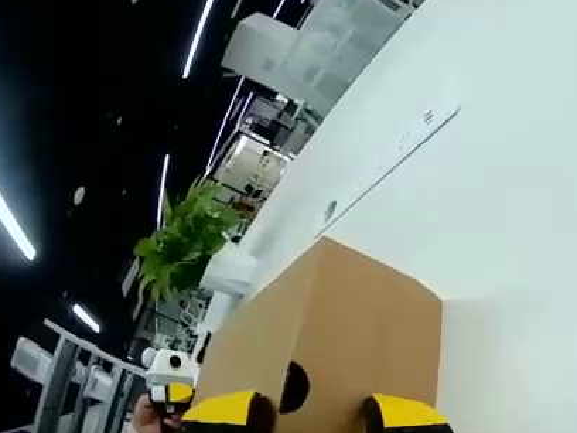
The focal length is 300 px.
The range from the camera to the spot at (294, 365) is 10.4 centimeters.
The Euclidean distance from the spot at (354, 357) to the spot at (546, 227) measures 13.5 centimeters.
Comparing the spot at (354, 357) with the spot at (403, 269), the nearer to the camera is the spot at (354, 357).
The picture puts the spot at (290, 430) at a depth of 8.9 centimeters.
